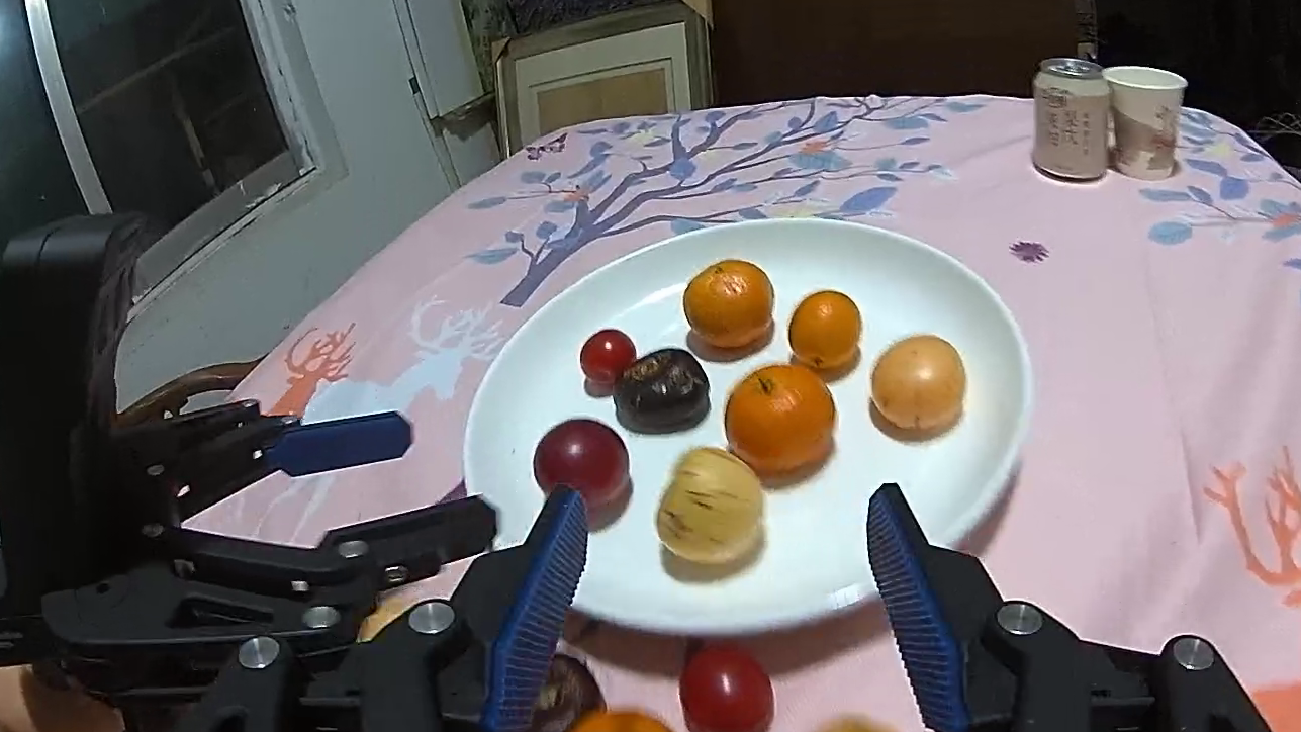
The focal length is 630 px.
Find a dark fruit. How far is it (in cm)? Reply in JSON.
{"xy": [661, 392], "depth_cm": 28.0}
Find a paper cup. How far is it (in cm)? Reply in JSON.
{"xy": [1143, 91], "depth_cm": 37.5}
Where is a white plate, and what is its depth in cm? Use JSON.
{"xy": [813, 570], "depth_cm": 21.3}
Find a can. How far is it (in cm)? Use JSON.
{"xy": [1071, 91], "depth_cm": 39.7}
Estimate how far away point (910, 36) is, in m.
1.197
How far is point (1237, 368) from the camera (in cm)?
23.7
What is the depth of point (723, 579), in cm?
21.8
